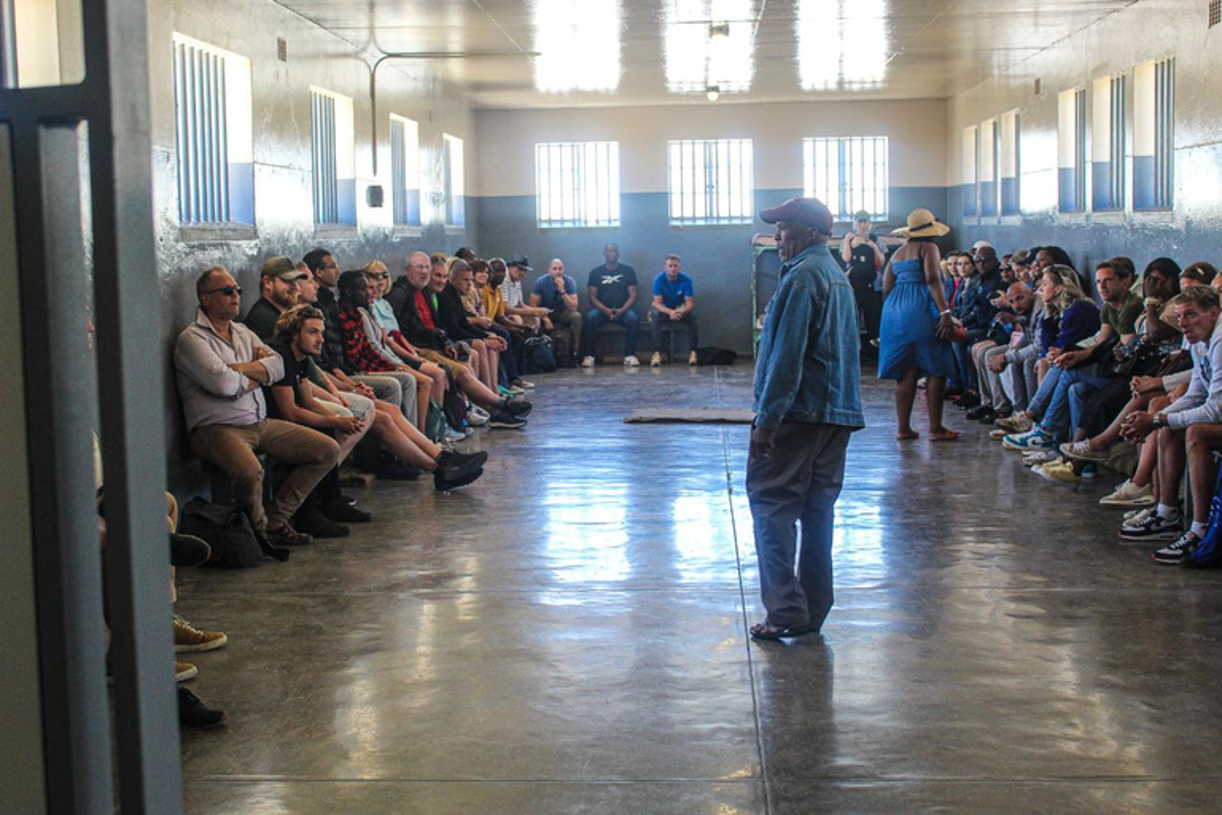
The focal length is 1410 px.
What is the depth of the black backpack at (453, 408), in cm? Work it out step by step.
Endpoints: (452, 390), (457, 431)
True size: about 30.4 cm
Apparent size = sqrt((457 - 452)^2 + (431 - 390)^2) = 41 px
Distance from the camera = focal length * true size / apparent size = 1410 * 30.4 / 41 = 1045.5 cm
